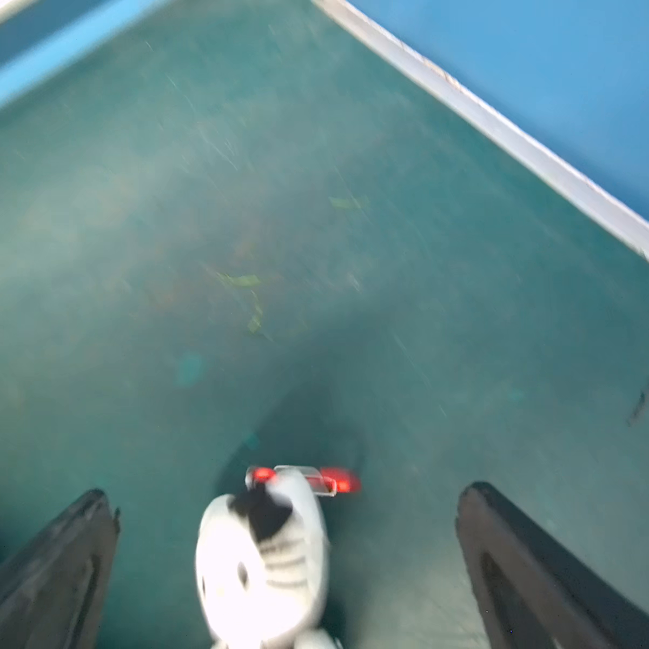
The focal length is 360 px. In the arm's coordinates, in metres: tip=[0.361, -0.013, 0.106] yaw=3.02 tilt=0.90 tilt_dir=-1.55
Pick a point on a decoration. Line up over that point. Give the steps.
Decoration: pixel (260, 567)
Where the gripper would land: (308, 499)
Error right in the picture ~ -0.019 m
Error up in the picture ~ -0.024 m
Picture right, in the arm's axes = (cos(yaw), sin(yaw)) = (cos(3.02), sin(3.02)) = (-0.993, 0.121)
Picture up, in the arm's axes = (-sin(yaw), cos(yaw)) = (-0.121, -0.993)
Move = error right * picture right + error up * picture up = -0.019 * (-0.993, 0.121) + (-0.024) * (-0.121, -0.993) = (0.022, 0.022) m
New position = tip + move = (0.361, -0.013) + (0.022, 0.022) = (0.383, 0.009) m
Distance to move = sqrt(0.022**2 + 0.022**2) = 0.031 m
Lined up before moving (within 0.02 m)? 0.031 >= 0.02, so no
